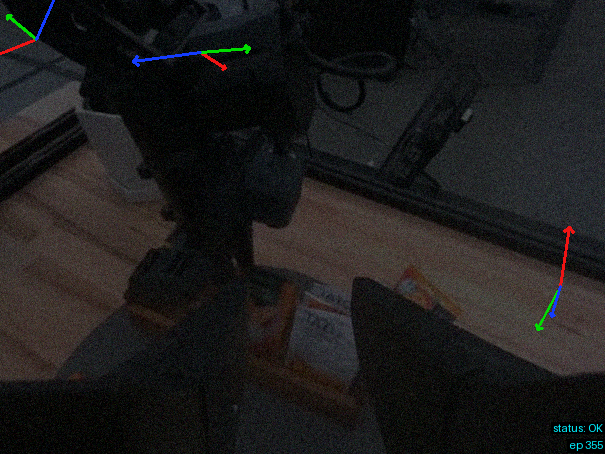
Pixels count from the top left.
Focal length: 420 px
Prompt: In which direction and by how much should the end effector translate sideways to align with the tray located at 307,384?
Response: Right 1.0 inches.

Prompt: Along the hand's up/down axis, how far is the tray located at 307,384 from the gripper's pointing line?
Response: Down 7.8 inches.

